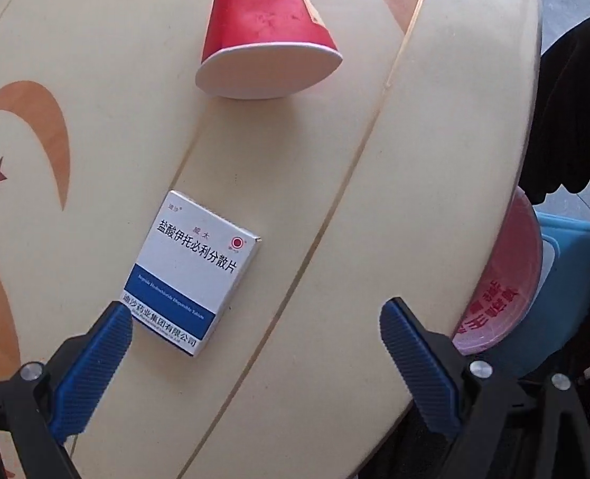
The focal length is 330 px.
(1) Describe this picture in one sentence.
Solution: A gripper with blue pads is over a cream table that holds a small white and blue box with Chinese writing and a red paper cup.
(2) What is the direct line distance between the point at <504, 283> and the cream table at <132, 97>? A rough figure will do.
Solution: 56 cm.
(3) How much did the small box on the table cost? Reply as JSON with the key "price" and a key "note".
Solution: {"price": null, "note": "The photo doesn't show what the box cost."}
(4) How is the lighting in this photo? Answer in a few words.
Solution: Soft and fairly even
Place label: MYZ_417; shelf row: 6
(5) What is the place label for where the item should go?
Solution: The place label is MYZ_417.
